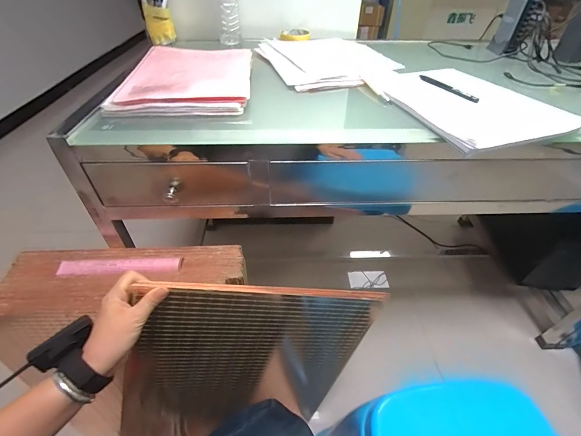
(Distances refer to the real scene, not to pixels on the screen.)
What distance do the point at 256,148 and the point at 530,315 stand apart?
1.201 metres

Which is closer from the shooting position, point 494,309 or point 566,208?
point 566,208

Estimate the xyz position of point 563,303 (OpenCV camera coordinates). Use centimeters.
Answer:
(86.4, 26.9, 93.5)

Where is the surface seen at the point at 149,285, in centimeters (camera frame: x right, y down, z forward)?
(-19.5, 9.4, 40.8)

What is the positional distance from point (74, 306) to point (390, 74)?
0.742 meters

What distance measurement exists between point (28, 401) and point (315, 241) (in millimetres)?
1030

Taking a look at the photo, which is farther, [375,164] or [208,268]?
[208,268]

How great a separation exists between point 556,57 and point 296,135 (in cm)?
75.4

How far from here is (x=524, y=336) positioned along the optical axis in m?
1.020

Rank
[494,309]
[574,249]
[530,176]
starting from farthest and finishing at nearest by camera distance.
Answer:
[494,309] → [574,249] → [530,176]

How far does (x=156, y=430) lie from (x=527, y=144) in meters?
0.943

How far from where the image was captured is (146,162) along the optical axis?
1.491 feet

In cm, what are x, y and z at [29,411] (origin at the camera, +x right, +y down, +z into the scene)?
(-27.9, 20.7, 31.6)

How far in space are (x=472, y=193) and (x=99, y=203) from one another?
0.639 m

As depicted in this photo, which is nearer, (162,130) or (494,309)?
(162,130)

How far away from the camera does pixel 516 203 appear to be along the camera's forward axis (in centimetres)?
53.1

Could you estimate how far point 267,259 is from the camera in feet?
3.652

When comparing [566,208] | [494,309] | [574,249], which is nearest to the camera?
[566,208]

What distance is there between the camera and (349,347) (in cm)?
59.5

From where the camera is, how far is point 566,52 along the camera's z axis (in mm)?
721

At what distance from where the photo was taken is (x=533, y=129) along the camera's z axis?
43.1cm

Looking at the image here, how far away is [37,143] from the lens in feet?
5.370

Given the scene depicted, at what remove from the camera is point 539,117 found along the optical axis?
458 mm
